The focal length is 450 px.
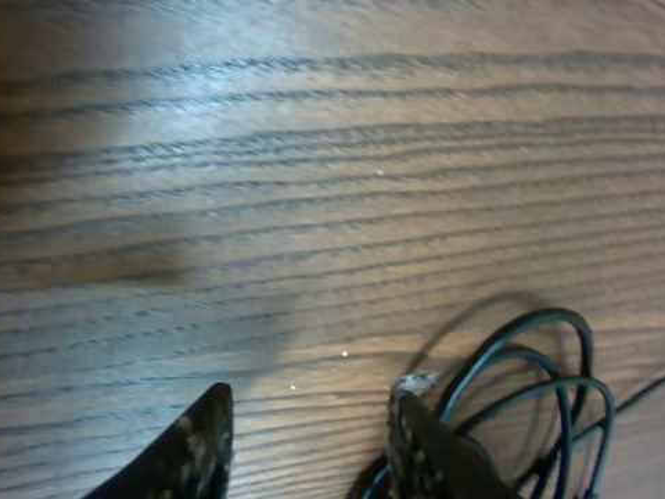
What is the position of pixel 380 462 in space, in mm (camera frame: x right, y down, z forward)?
(18, 81, 172)

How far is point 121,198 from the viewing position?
9.9 centimetres

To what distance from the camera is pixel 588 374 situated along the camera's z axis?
21.4 cm

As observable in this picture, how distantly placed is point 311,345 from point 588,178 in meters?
0.12

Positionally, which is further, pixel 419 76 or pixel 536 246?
pixel 536 246

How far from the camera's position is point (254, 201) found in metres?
0.11

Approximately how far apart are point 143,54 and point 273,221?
0.05 metres

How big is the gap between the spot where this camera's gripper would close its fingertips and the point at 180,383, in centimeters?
4.6

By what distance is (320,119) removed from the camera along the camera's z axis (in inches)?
4.53

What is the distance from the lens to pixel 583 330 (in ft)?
0.66

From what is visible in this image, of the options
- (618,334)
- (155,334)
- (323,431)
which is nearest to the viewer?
(155,334)

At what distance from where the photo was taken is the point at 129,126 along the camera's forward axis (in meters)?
0.10

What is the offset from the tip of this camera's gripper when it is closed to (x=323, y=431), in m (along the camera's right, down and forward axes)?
(0.001, 0.028, 0.057)

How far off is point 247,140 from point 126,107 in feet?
0.09

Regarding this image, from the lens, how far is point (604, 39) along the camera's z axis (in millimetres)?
152

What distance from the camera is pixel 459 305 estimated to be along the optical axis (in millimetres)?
162

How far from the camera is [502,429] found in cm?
20.2

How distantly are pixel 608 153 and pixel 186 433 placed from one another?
0.18 meters

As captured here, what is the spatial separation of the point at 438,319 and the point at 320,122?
8.3 cm

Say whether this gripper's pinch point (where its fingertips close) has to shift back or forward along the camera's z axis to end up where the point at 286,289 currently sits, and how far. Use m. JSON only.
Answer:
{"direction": "forward", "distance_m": 0.032}

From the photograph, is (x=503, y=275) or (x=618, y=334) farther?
(x=618, y=334)

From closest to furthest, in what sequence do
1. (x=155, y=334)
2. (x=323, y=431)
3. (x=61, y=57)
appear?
(x=61, y=57), (x=155, y=334), (x=323, y=431)

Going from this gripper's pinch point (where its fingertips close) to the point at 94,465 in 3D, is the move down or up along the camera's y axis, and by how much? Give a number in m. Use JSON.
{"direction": "down", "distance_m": 0.024}

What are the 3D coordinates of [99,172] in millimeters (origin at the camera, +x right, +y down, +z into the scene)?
(-51, -17, 96)

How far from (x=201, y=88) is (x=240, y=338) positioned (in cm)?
6.6

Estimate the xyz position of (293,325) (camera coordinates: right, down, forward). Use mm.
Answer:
(-12, 22, 132)

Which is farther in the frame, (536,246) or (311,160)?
(536,246)
